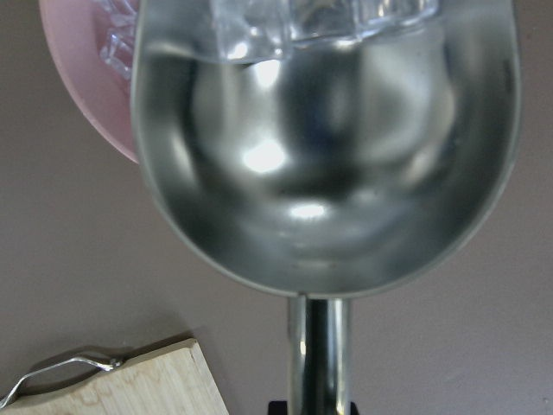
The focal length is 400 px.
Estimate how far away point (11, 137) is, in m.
0.30
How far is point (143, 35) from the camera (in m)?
0.14
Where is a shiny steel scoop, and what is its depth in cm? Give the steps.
Pixel: (325, 172)
Endpoints: (160, 207), (490, 207)
Span in pixels = 490 - 160 = 330 px
Physical span: about 10.7 cm
Distance = focal length * physical span / span in pixels = 400 * 10.7 / 330 = 13.0 cm
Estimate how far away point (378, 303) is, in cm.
29.5
